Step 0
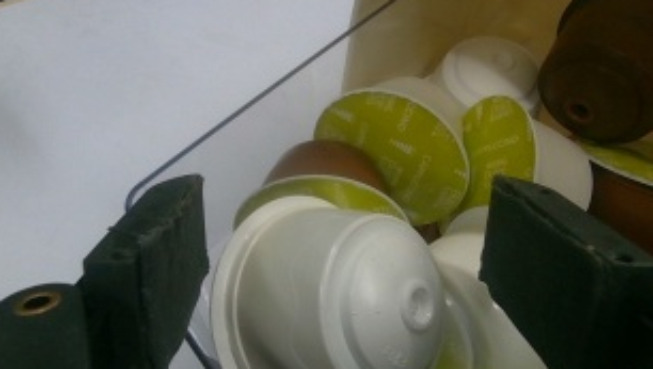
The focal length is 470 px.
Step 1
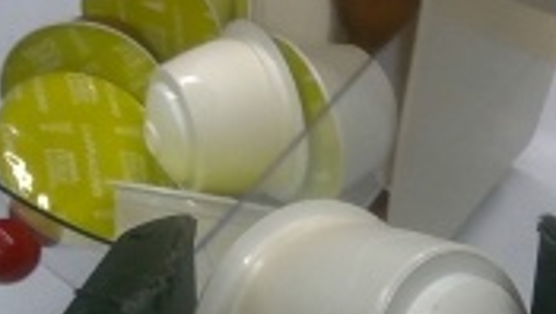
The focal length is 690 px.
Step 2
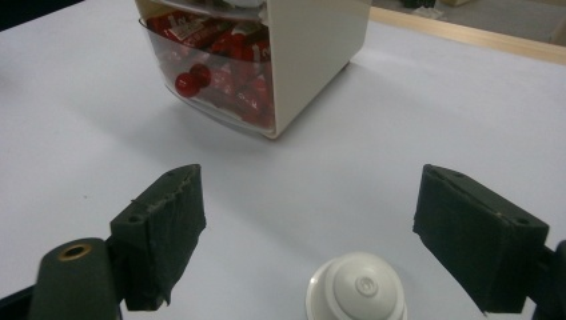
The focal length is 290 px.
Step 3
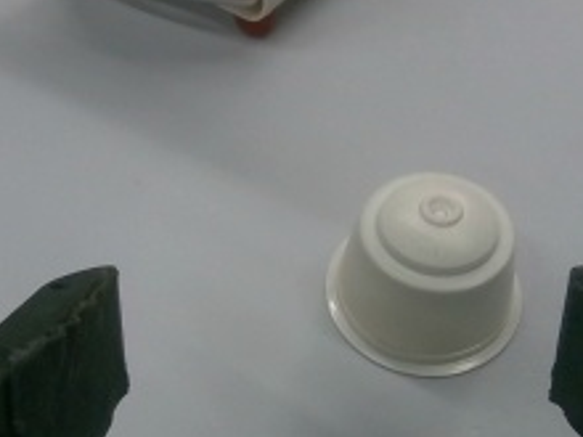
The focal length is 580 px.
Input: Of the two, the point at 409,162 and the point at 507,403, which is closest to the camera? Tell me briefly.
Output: That's the point at 507,403.
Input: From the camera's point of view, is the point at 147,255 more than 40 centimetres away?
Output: no
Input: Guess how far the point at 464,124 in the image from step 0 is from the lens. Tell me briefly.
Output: The camera is 15.9 centimetres from the point at 464,124 in the image from step 0.
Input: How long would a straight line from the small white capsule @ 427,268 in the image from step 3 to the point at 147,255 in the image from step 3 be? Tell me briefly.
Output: Around 8.8 centimetres.
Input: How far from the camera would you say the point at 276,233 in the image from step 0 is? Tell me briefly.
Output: I'd estimate 8.7 centimetres.
